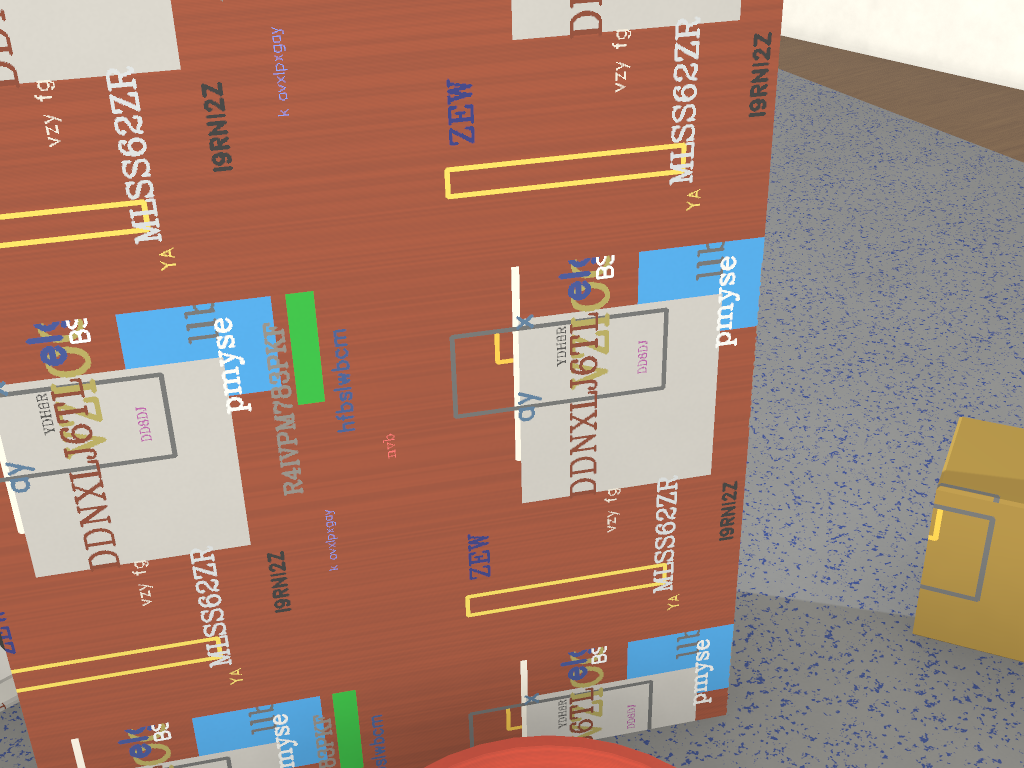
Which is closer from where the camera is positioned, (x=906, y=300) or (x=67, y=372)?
(x=67, y=372)

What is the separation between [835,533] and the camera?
39.7cm

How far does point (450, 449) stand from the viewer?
0.277 metres

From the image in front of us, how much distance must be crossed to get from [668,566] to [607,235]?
8.4 cm

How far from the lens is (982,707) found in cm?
33.5

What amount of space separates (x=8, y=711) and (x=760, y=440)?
0.238 meters

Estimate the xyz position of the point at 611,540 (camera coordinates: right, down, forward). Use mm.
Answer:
(22, 34, 298)

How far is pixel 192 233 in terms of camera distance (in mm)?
242

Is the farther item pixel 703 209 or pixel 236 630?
pixel 236 630

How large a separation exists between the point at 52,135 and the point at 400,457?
3.60 inches

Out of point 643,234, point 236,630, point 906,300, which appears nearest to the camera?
point 643,234

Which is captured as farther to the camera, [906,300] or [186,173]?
[906,300]

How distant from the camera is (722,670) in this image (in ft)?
1.070

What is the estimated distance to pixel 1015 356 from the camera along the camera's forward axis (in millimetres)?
484

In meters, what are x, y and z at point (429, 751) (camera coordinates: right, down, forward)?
(-0.019, 0.085, 0.317)

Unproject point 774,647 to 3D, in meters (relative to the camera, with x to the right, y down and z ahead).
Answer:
(0.068, 0.069, 0.356)

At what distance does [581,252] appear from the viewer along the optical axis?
0.858 ft

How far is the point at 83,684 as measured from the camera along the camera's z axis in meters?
0.285

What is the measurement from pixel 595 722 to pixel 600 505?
2.49 inches

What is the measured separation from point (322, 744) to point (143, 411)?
0.096 m

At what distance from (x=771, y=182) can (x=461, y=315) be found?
1.297 ft

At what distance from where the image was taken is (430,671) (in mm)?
305

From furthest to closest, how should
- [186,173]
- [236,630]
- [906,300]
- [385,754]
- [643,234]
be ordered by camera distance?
1. [906,300]
2. [385,754]
3. [236,630]
4. [643,234]
5. [186,173]
